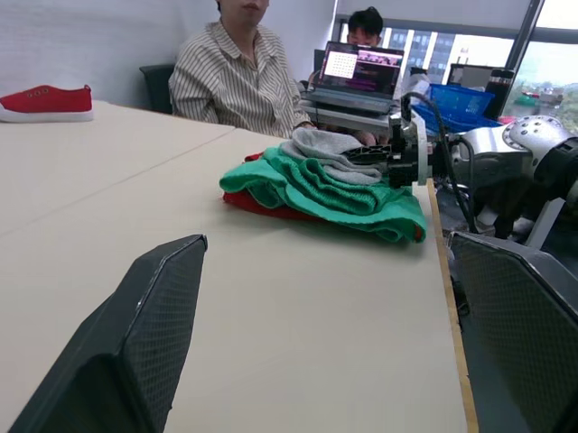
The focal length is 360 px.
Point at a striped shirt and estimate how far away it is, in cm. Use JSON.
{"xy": [218, 86], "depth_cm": 98.6}
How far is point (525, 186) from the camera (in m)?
0.395
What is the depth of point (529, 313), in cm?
6.8
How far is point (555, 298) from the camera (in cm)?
6.3
